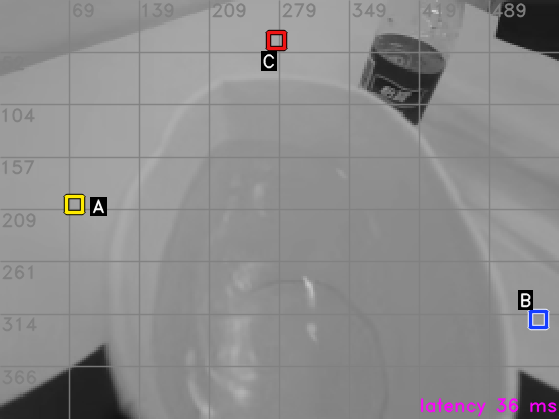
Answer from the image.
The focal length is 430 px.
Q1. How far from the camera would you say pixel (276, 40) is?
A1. 0.505 meters from the camera.

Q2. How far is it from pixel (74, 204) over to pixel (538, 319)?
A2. About 0.327 meters.

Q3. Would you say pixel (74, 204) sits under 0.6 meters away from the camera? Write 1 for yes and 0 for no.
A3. 1

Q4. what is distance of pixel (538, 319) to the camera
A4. 0.289 meters.

